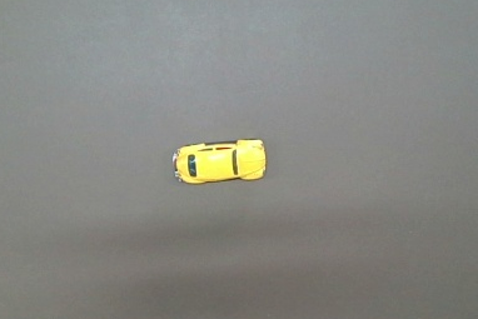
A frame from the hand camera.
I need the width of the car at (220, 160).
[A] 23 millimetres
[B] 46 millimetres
B
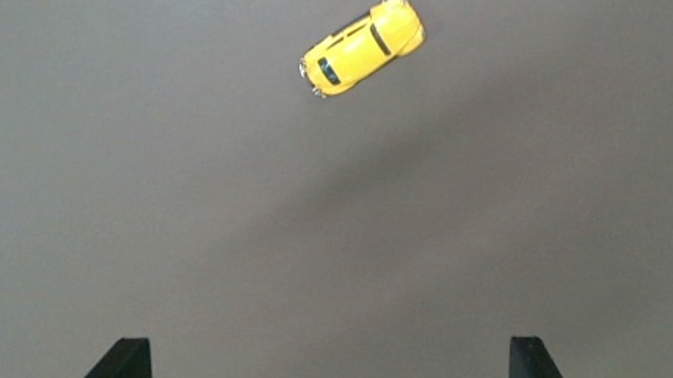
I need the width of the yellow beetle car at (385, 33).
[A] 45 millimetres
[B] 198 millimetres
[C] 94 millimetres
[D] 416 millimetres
A
